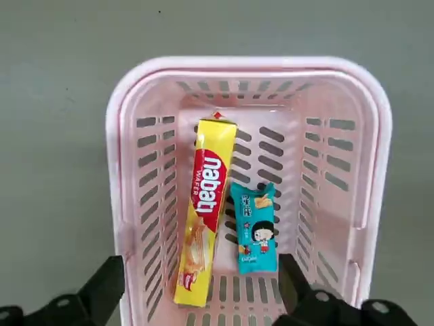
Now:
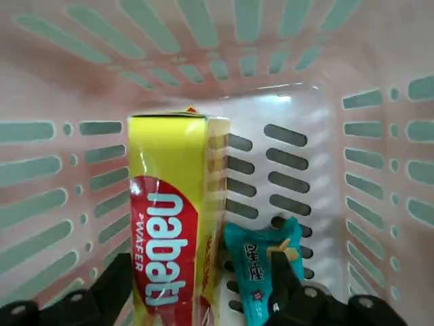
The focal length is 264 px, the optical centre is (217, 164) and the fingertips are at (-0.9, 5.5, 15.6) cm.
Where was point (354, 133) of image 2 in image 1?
[309, 138]
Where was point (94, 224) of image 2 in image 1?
[164, 173]
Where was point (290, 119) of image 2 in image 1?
[275, 125]
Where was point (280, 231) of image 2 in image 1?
[262, 191]
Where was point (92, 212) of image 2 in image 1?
[164, 165]
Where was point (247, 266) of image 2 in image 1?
[242, 207]
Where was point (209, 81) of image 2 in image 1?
[232, 98]
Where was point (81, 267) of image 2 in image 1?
[159, 194]
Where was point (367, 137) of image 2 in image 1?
[314, 141]
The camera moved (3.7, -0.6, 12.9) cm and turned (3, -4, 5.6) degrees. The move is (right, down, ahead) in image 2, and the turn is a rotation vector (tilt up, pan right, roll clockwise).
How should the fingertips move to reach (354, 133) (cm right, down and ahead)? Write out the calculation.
Match in image 1: (309, 138)
Lens distortion: small
Corrected for the turn = (309, 138) rotated by (-3, 4, -5.6) degrees = (327, 141)
Parallax in x = 327 - 354 = -27 px
Pixels from centre = 327 - 217 = 110 px
Depth = (focal length * move right - pixels from centre * move ahead) / parallax = (264 * 3.7 - 110 * 12.9) / (-27) = (976.8 - 1419) / (-27) = -442.2 / (-27) = 16.4 cm
Right of the camera = (x - centre x) * depth / focal length = (354 - 217) * 16.4 / 264 = 8.5 cm
Down from the camera = (y - centre y) * depth / focal length = (133 - 164) * 16.4 / 264 = -1.9 cm
From the fingertips = (right, down, depth) - fingertips = (8.5, -1.9, 16.4) - (-0.9, 5.5, 15.6) = (9.4, -7.4, 0.8) cm
Between the fingers? no
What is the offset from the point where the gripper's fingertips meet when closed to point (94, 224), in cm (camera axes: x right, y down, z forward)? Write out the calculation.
Match in image 1: (164, 173)
Lens distortion: small
Corrected for the turn = (164, 173) rotated by (-3, 4, -5.6) degrees = (185, 191)
Parallax in x = 185 - 94 = 91 px
Pixels from centre = 185 - 217 = -32 px
Depth = (focal length * move right - pixels from centre * move ahead) / parallax = (264 * 3.7 - (-32) * 12.9) / 91 = (976.8 - (-412.8)) / 91 = 1389.6 / 91 = 15.3 cm
Right of the camera = (x - centre x) * depth / focal length = (94 - 217) * 15.3 / 264 = -7.1 cm
Down from the camera = (y - centre y) * depth / focal length = (224 - 164) * 15.3 / 264 = 3.5 cm
From the fingertips = (right, down, depth) - fingertips = (-7.1, 3.5, 15.3) - (-0.9, 5.5, 15.6) = (-6.2, -2.0, -0.3) cm
Between the fingers? no
